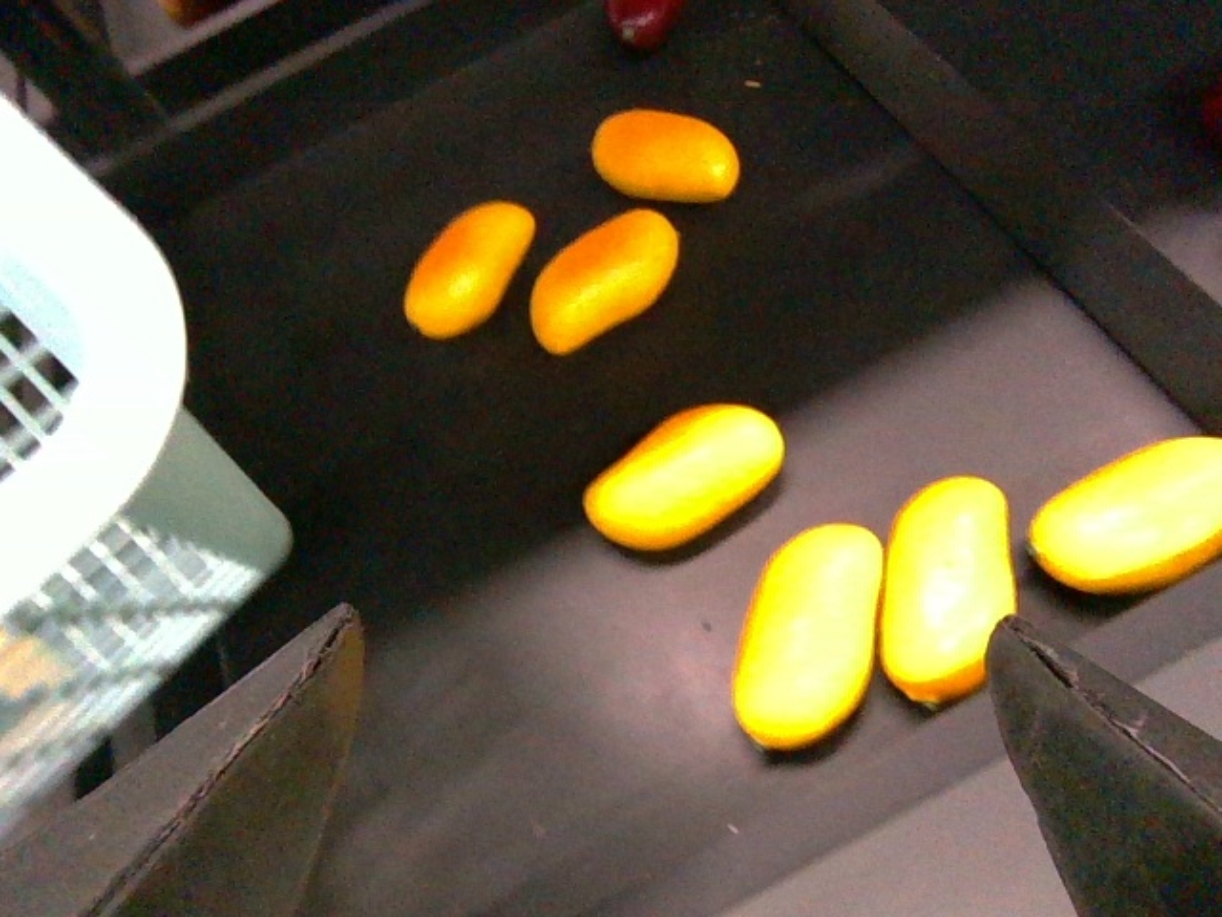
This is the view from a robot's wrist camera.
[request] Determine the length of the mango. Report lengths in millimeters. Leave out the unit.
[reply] 106
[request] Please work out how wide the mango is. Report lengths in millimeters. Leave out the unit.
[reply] 63
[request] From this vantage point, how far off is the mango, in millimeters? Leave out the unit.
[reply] 391
